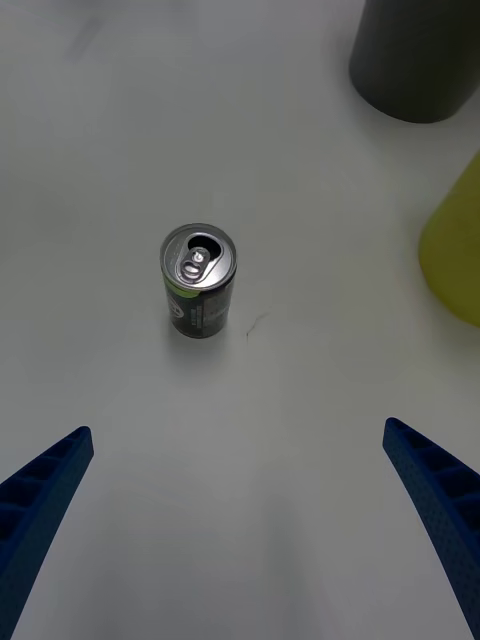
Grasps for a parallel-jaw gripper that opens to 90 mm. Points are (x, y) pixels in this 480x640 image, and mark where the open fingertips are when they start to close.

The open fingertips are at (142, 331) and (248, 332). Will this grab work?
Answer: No

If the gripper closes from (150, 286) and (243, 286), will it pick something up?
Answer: Yes

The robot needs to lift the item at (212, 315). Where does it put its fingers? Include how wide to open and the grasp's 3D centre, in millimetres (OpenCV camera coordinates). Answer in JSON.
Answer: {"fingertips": [[146, 273], [247, 280]], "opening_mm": 73, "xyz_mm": [-28, -33, 286]}

